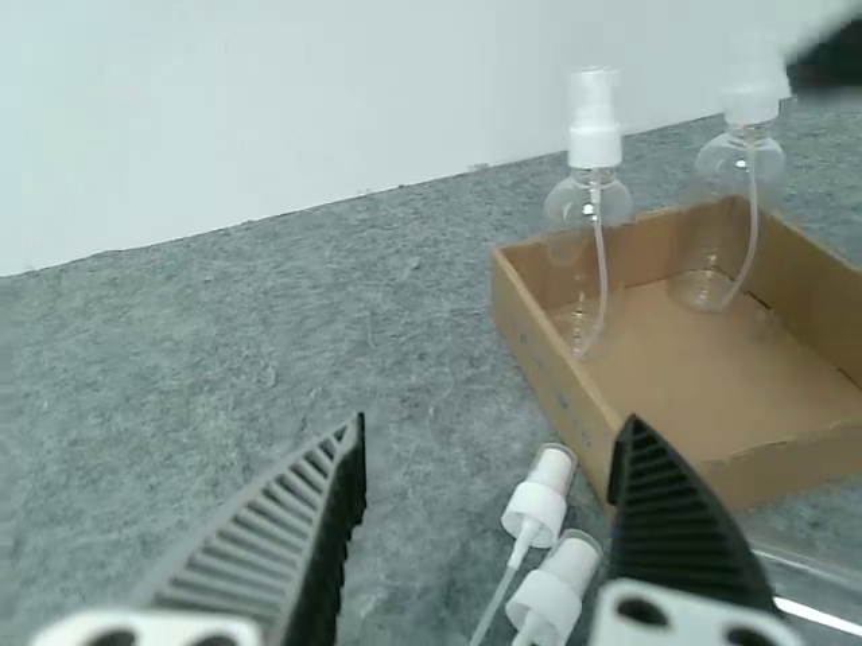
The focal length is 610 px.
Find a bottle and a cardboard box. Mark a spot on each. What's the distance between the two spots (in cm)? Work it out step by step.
Bottle: pixel (587, 205), depth ≈ 26.7 cm
Cardboard box: pixel (758, 403), depth ≈ 27.5 cm
Offset in the image plane ≈ 11.8 cm
Depth offset = 27.5 - 26.7 = 0.8 cm
Distance = sqrt(offset in the image plane^2 + depth offset^2) = sqrt(11.8^2 + 0.8^2) = 11.8 cm
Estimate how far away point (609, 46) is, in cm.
46.1
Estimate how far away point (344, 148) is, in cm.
44.4
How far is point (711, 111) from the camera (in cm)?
51.8
